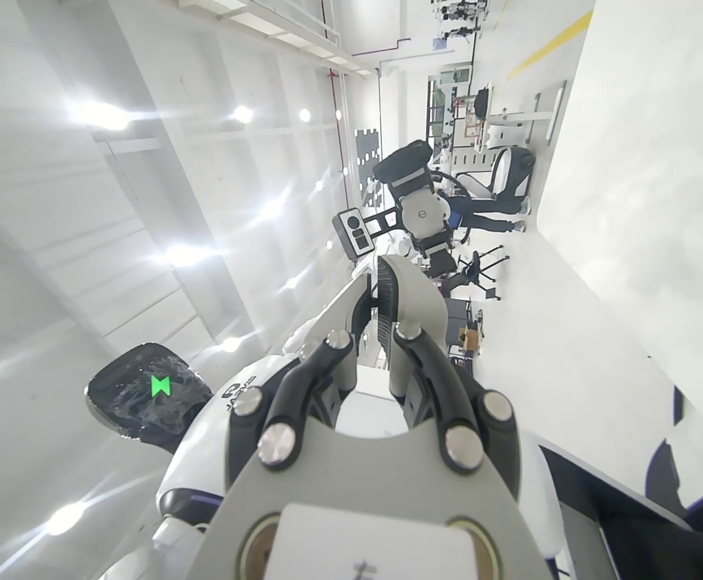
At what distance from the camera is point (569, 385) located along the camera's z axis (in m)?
1.649

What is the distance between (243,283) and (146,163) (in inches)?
86.25

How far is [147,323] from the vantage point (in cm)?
350.9

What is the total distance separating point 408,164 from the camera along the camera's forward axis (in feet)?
0.844

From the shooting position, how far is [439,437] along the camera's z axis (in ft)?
0.198

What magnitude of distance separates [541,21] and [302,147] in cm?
455.3

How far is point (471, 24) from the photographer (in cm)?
536.9

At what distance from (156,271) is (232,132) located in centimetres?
257.6

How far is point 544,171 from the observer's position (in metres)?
2.358

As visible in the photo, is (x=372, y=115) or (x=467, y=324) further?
(x=372, y=115)

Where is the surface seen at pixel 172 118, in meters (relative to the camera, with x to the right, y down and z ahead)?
(-2.802, -2.145, 3.432)

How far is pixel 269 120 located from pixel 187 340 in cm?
430.0

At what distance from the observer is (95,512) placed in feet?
9.340

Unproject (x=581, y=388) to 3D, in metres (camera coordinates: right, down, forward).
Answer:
(1.289, 0.720, 1.513)

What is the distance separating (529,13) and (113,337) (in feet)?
22.164

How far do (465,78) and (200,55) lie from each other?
5.424 m

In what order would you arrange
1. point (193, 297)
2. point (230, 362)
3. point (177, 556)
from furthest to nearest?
point (230, 362) > point (193, 297) > point (177, 556)

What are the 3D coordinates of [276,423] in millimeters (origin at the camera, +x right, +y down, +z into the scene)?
(-25, 39, 62)

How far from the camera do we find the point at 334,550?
4.3cm

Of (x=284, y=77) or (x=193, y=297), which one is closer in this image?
(x=193, y=297)

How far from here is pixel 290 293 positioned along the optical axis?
562.1 cm

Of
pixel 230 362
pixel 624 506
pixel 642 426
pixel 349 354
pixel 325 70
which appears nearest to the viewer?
pixel 349 354

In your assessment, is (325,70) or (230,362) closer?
(230,362)
